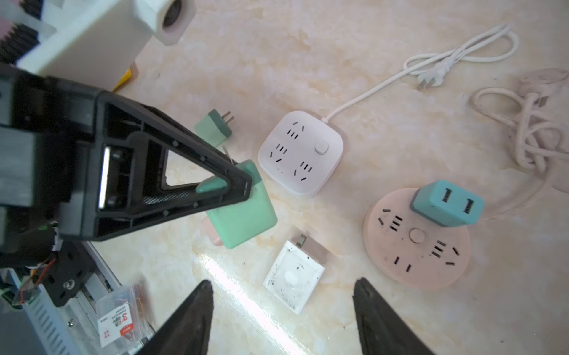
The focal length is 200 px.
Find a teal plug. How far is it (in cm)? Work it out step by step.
Location: (212, 130)
Endpoints: (207, 116), (226, 138)
Size in the image = sqrt((226 - 207)^2 + (138 - 116)^2) = 29 px
Real size: about 4.3 cm
Distance from the camera = focal length * real size / size in the image = 200 * 4.3 / 29 = 29.7 cm
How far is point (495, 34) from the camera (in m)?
0.28
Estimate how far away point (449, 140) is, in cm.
26.2
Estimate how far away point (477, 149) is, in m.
0.25
